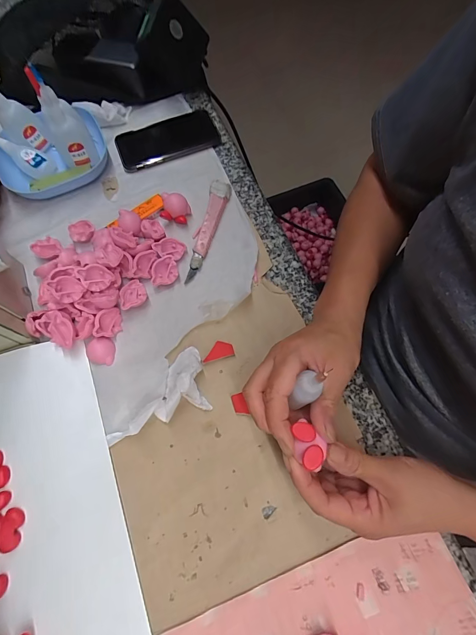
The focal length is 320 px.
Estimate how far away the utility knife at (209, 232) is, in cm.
39.0
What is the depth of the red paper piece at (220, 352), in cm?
33.7
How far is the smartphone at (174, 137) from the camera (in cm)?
44.8
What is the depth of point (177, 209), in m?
0.382
